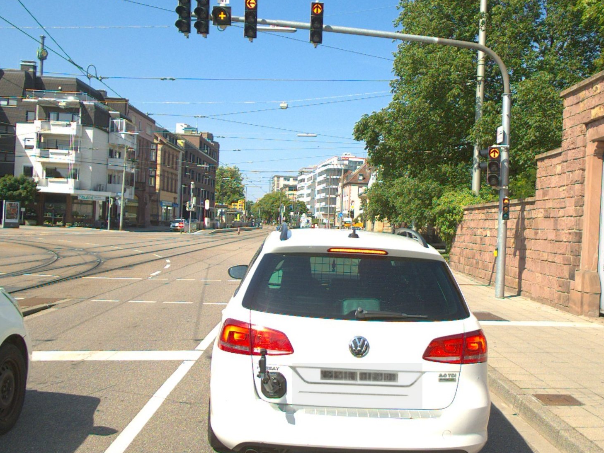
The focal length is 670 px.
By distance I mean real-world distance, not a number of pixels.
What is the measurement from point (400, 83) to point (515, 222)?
13110mm

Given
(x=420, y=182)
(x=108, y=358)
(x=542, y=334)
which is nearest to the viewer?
(x=108, y=358)

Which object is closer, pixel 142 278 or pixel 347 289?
pixel 347 289

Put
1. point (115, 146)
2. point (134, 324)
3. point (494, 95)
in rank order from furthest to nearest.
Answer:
point (115, 146) > point (494, 95) > point (134, 324)

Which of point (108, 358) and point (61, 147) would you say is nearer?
point (108, 358)

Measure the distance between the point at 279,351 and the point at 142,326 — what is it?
6.00 m

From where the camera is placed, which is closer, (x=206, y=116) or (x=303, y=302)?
(x=303, y=302)

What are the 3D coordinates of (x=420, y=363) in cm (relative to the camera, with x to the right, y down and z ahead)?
(63, 70, 356)

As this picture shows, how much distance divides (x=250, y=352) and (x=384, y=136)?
22482mm

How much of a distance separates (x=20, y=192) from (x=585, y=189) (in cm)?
6251

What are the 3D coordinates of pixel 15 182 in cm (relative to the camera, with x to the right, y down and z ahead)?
(-2757, -400, 6576)

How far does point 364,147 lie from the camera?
98.1 feet

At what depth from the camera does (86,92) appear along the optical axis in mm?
77061

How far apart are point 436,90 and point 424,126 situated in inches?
70.6

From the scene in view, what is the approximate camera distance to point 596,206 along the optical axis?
37.3ft

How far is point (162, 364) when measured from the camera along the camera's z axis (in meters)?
7.01

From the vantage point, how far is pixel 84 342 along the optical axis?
832 centimetres

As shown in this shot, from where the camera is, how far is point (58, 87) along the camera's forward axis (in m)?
73.8

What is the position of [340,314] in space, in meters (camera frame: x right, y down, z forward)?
(0.21, 0.46, 3.65)

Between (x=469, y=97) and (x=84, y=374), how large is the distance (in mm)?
23396

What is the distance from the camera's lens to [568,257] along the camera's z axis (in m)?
12.1

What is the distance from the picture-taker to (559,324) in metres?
10.2

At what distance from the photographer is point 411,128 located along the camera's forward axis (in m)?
25.5
